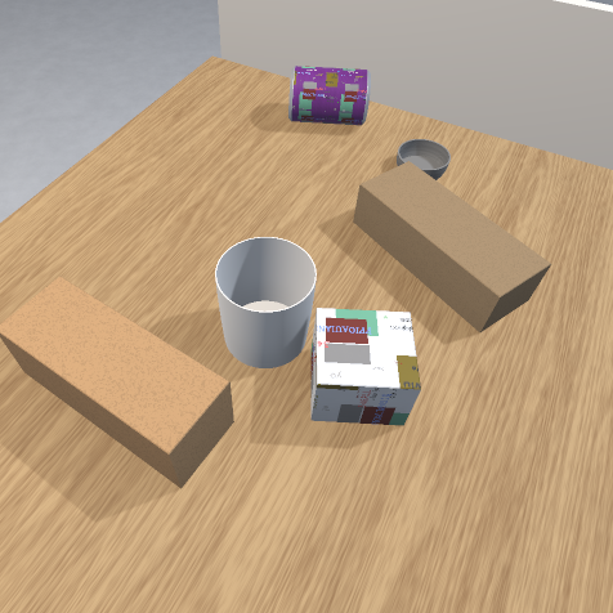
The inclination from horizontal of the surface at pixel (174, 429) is 0°.
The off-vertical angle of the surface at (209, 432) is 0°.
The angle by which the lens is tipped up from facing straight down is 39°.
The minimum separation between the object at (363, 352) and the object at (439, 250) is 89 mm.
